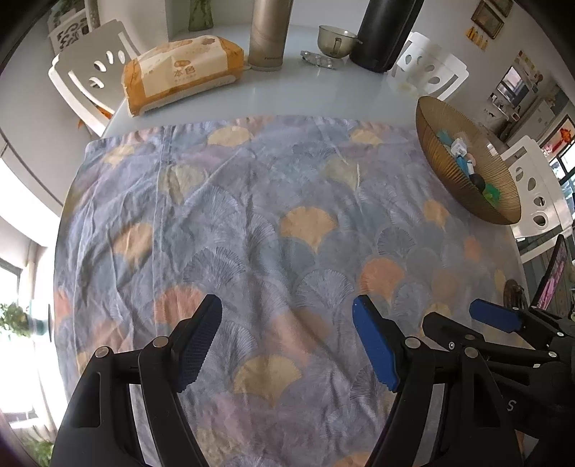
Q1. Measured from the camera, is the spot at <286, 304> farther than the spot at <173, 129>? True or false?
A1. False.

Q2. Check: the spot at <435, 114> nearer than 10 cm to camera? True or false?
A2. False.

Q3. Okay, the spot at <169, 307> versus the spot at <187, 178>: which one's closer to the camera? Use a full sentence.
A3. From the camera's viewpoint, the closer of the spot at <169, 307> and the spot at <187, 178> is the spot at <169, 307>.

